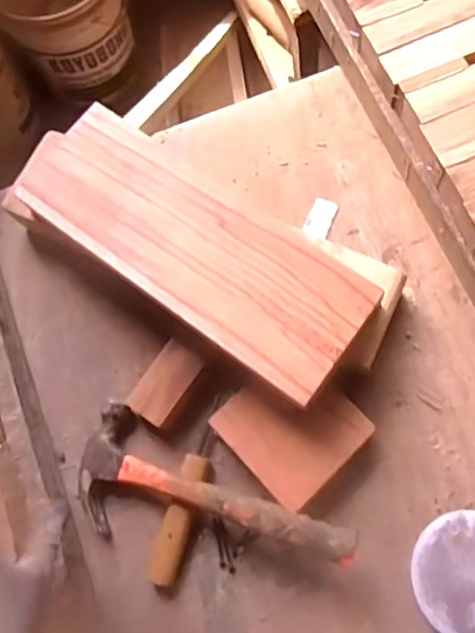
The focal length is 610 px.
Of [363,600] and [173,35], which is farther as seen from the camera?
[173,35]

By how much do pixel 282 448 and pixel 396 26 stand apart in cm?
48.0

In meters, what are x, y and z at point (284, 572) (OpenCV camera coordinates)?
(0.049, 0.254, 0.627)

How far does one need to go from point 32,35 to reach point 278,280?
3.199 feet

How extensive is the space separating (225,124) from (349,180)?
17.3 cm

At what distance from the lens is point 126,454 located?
2.153 feet

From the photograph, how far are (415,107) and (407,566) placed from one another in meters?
0.475

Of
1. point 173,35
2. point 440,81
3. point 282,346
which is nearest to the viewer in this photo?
point 282,346

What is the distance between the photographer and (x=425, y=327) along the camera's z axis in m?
0.665

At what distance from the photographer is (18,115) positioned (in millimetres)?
1459

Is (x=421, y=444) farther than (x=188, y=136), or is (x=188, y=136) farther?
(x=188, y=136)

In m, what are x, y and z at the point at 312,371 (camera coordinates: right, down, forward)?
(0.071, 0.050, 0.564)

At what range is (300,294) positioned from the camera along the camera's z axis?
1.916 feet

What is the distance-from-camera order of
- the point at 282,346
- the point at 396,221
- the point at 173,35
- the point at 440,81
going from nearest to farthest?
1. the point at 282,346
2. the point at 440,81
3. the point at 396,221
4. the point at 173,35

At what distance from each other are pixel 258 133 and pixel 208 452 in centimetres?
38.3

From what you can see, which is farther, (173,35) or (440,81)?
(173,35)

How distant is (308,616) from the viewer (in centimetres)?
61.5

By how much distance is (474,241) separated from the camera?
606 mm

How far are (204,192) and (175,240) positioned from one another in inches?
2.41

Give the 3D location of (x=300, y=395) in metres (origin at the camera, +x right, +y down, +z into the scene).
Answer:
(0.059, 0.071, 0.561)

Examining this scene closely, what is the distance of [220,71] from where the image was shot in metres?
1.556

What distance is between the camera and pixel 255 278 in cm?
59.4

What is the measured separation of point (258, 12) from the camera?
1350 mm
